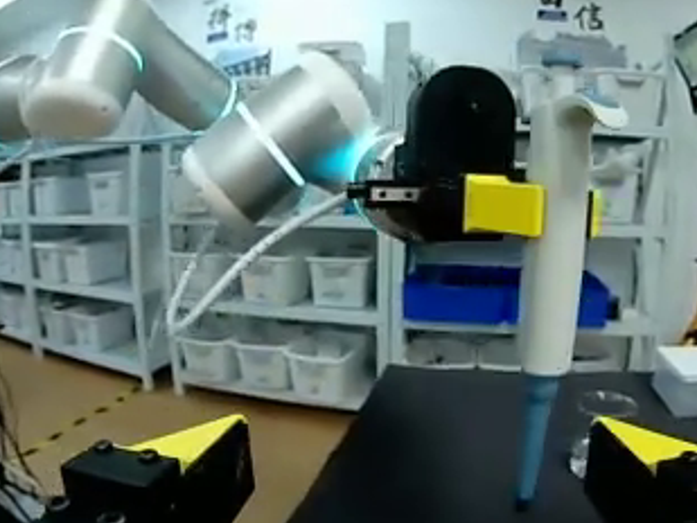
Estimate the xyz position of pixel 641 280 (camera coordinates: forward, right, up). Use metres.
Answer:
(2.037, 1.441, -0.100)

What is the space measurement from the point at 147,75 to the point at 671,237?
1918 millimetres

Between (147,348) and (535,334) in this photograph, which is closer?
(535,334)

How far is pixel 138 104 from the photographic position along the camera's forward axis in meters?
2.28

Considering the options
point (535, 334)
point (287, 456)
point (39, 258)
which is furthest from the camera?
point (39, 258)

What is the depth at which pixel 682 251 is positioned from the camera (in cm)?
201.8

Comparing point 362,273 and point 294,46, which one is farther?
point 294,46

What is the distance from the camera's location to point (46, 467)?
1.58 meters

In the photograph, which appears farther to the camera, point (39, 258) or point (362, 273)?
point (39, 258)

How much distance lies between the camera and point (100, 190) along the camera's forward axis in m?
2.42

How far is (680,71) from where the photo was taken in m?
1.76

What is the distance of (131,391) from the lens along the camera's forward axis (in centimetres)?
244.0

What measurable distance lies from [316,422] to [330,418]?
0.07 meters

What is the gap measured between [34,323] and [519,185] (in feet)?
11.71

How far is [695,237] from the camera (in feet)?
6.52

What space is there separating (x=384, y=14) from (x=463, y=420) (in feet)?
7.80

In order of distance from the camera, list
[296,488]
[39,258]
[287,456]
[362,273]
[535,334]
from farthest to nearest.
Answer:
[39,258] > [362,273] > [287,456] > [296,488] > [535,334]

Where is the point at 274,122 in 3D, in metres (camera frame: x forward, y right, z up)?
(0.417, -0.070, 0.125)

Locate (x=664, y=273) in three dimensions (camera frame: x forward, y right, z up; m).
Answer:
(1.671, 1.306, -0.056)

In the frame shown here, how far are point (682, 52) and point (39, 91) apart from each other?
91.13 inches

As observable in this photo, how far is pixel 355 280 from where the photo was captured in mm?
2109

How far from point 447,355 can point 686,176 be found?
5.109ft

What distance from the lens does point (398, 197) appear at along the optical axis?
28.2 cm
